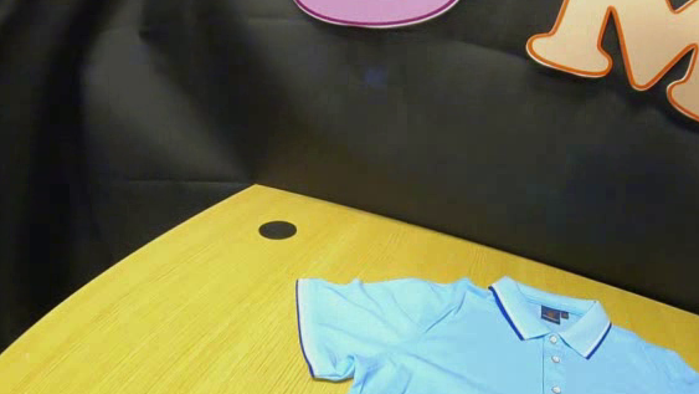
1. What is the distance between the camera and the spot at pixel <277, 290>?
about 42.7 cm
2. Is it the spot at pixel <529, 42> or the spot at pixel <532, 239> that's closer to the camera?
the spot at pixel <529, 42>
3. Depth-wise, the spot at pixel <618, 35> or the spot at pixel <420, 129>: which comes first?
the spot at pixel <618, 35>
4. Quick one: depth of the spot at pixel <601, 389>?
about 29.7 cm
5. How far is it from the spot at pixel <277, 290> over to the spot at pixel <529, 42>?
about 46.4 cm
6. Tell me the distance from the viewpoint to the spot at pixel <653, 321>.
about 43.3 cm
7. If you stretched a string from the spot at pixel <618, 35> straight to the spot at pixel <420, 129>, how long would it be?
about 31.9 cm
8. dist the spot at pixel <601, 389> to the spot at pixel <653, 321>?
about 23.8 cm
